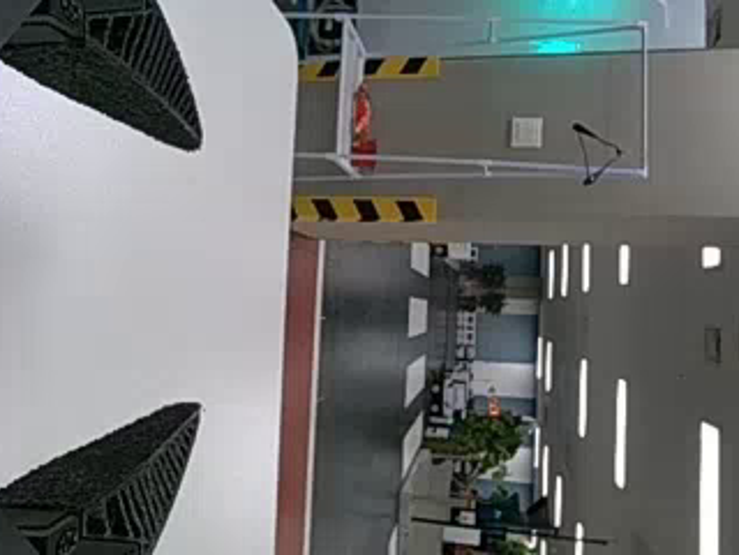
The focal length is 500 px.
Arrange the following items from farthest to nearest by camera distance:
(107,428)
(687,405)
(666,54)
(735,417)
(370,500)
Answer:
1. (370,500)
2. (687,405)
3. (735,417)
4. (666,54)
5. (107,428)

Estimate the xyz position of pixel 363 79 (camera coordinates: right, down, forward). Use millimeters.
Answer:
(-22, -887, 2242)

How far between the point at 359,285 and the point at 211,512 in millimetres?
3646

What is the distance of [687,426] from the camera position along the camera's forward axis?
3973 millimetres

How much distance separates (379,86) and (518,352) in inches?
399.46

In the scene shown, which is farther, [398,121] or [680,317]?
[680,317]

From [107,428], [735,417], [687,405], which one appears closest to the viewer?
[107,428]

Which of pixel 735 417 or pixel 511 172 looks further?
pixel 735 417

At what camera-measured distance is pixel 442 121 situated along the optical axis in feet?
7.007

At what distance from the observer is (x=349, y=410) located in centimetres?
392.8

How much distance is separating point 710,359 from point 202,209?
4.193 m

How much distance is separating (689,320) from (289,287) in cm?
338.3

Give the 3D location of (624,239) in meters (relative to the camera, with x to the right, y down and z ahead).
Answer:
(1.276, -0.191, 2.413)

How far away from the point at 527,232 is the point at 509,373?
31.825 ft

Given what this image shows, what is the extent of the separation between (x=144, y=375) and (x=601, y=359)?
25.368 feet

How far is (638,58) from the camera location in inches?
77.24

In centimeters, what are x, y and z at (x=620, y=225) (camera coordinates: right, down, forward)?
(108.9, -22.6, 209.9)

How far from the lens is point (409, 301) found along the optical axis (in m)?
6.593

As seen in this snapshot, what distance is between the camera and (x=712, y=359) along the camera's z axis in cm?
350.9

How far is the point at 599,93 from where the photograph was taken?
198.6 cm

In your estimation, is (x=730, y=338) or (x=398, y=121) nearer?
(x=398, y=121)

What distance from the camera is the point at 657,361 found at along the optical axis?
478.4 cm

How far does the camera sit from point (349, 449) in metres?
3.958
